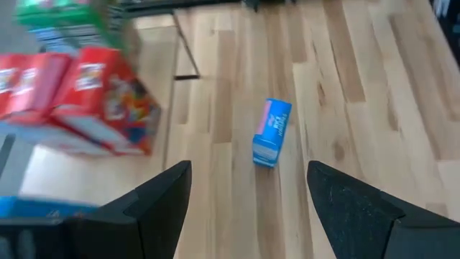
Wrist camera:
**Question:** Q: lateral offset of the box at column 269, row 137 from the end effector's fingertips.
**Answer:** Roughly 4.0 cm right.

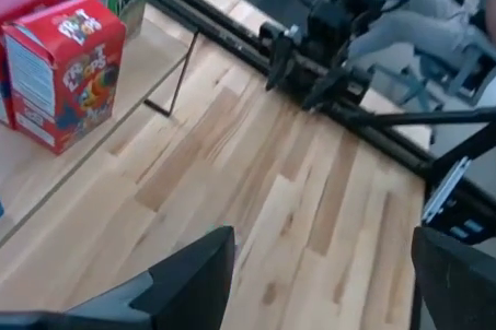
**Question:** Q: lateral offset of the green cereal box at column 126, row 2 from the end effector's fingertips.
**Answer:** Roughly 18.6 cm left.

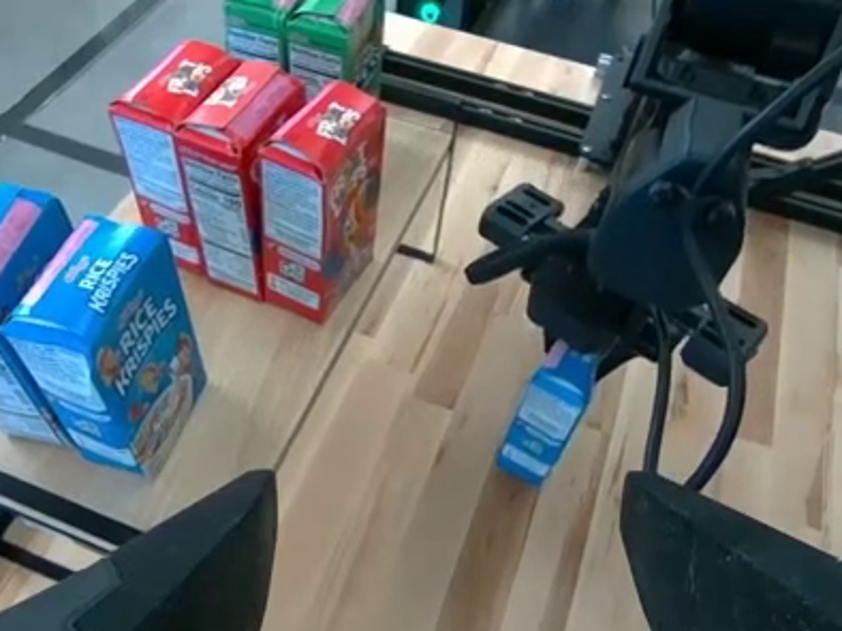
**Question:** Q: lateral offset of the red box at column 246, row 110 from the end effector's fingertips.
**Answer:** Roughly 9.0 cm left.

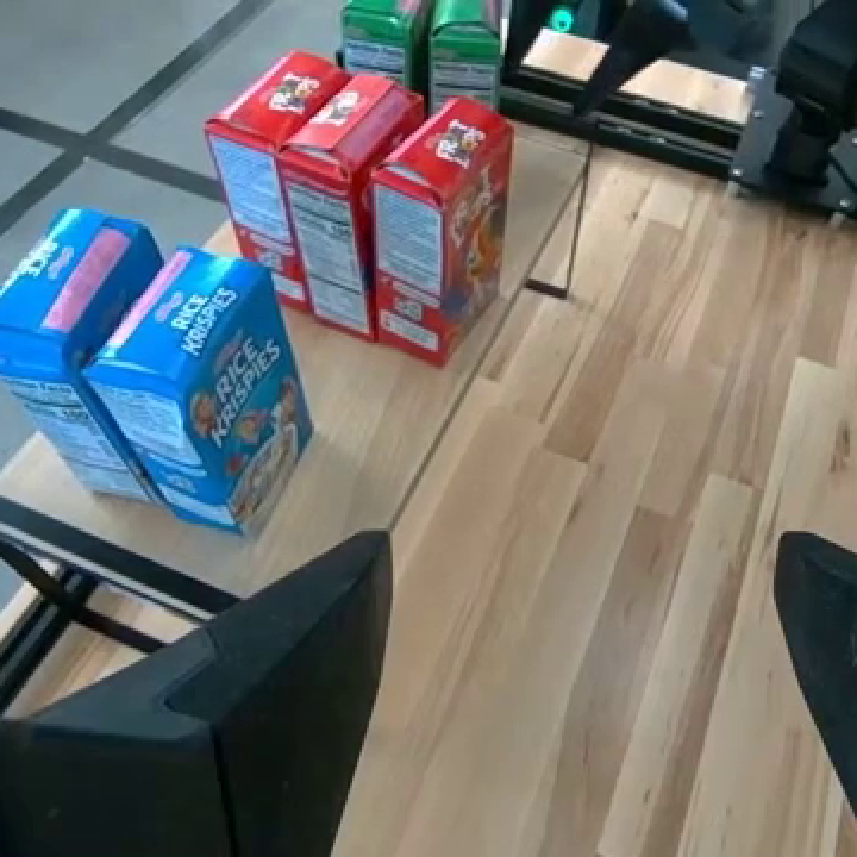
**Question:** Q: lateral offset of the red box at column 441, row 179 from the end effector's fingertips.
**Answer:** Roughly 4.9 cm left.

